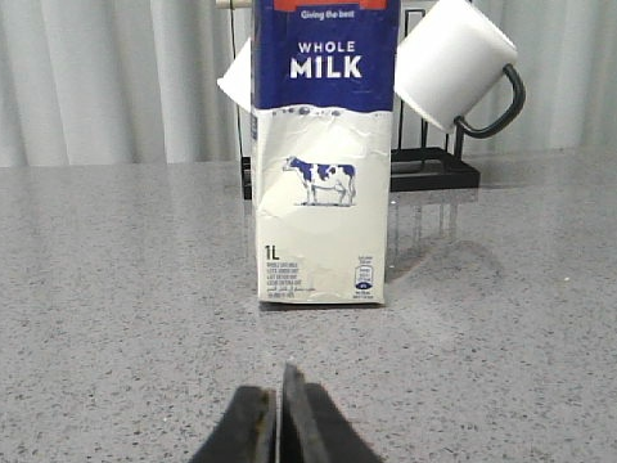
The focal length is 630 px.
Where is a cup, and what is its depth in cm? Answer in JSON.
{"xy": [451, 58], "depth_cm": 52.6}
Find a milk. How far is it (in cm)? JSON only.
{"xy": [323, 54], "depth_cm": 31.2}
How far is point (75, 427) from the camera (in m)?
0.266
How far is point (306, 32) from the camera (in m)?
0.309
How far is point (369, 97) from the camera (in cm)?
31.7
